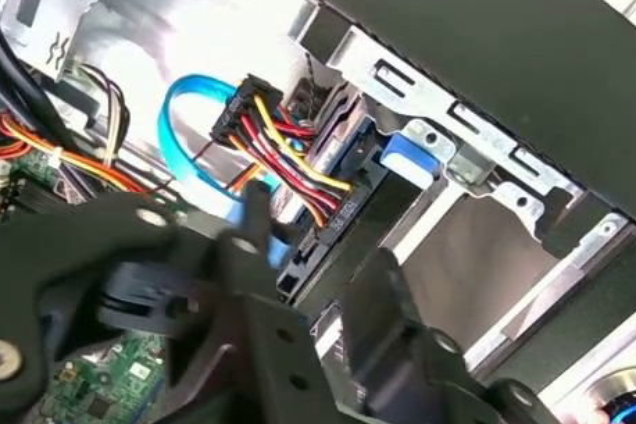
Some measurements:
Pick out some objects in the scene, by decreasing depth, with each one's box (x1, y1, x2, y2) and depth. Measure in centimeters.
green circuit board: [11, 152, 58, 188]; 33.3 cm
metal drive bracket: [328, 26, 582, 199]; 14.5 cm

